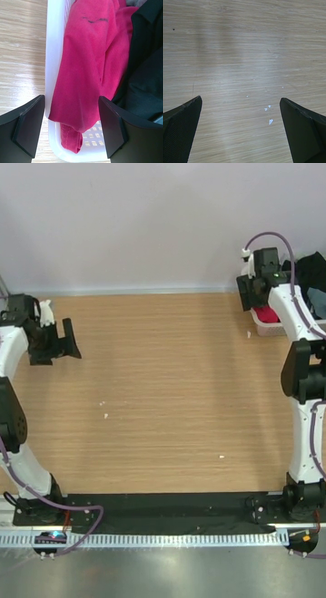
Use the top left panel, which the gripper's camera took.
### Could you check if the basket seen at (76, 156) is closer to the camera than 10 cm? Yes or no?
No.

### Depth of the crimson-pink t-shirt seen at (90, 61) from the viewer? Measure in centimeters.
About 14.3 cm.

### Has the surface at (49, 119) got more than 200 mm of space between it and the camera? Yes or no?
No.

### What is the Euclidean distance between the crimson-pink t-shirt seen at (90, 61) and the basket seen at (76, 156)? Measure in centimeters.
About 11.8 cm.

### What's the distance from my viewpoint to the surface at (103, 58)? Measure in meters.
About 0.165 m.

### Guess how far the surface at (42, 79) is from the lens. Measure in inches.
About 9.4 in.

